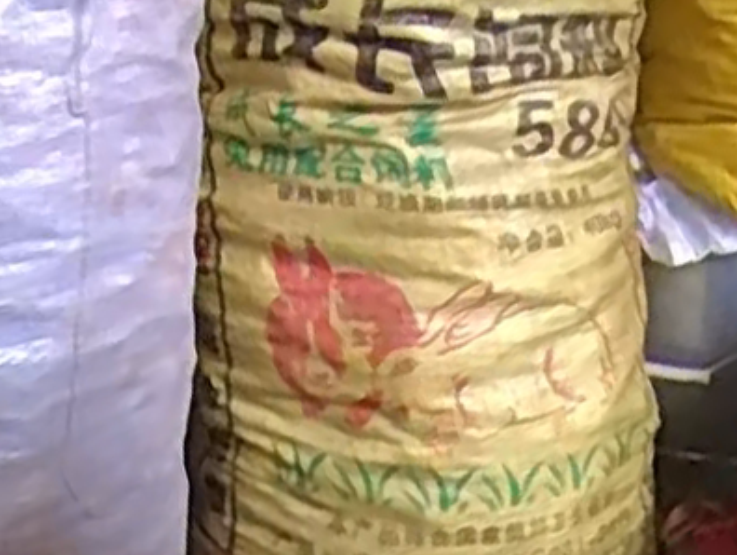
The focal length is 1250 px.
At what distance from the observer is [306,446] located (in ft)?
2.87

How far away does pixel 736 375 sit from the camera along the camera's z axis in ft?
3.86

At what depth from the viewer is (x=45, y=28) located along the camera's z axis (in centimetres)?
60.4

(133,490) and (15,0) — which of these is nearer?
(15,0)

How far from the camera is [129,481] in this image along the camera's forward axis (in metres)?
0.72

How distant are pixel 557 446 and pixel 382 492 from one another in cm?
12.7

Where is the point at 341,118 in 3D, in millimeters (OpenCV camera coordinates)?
(-18, -104, 810)

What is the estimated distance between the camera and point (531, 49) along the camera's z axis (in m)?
0.81

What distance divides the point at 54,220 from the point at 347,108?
0.24 m

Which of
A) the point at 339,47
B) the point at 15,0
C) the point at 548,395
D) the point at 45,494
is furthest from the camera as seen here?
the point at 548,395

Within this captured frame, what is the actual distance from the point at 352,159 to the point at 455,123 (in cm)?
7.2

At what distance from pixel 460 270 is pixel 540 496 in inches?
7.22

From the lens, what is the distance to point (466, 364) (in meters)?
0.85

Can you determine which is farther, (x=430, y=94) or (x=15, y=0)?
(x=430, y=94)

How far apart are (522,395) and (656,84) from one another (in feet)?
1.08

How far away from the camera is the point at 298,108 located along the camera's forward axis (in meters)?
0.82

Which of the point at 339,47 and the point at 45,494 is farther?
the point at 339,47

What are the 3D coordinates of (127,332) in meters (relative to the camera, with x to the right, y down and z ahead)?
(-0.133, 0.030, 0.685)

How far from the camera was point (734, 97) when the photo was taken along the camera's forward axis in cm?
103.3

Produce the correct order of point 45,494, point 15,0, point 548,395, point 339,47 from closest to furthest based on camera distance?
point 15,0 < point 45,494 < point 339,47 < point 548,395

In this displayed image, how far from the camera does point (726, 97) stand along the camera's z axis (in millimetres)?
1032

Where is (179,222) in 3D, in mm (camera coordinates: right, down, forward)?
(-110, -32, 719)

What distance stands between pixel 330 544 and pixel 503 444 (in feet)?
0.46
